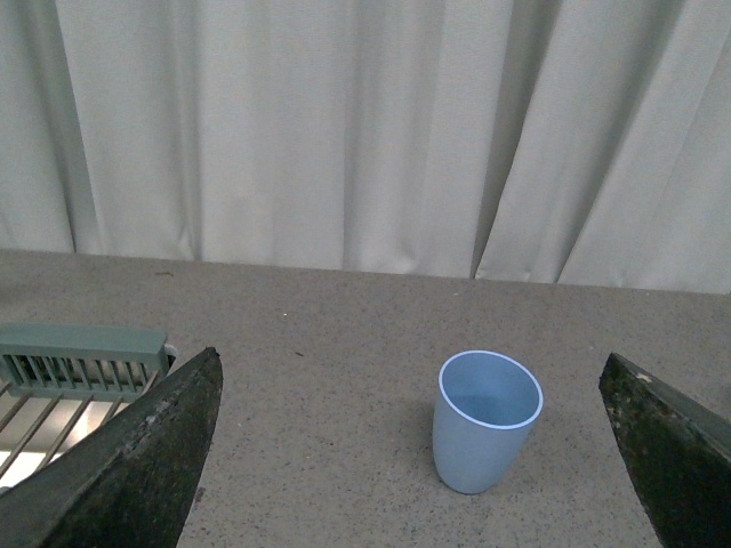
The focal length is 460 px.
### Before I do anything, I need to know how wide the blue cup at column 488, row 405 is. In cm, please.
Roughly 6.8 centimetres.

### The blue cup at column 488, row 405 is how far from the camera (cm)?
Roughly 39.7 centimetres.

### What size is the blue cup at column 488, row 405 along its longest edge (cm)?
Roughly 11.5 centimetres.

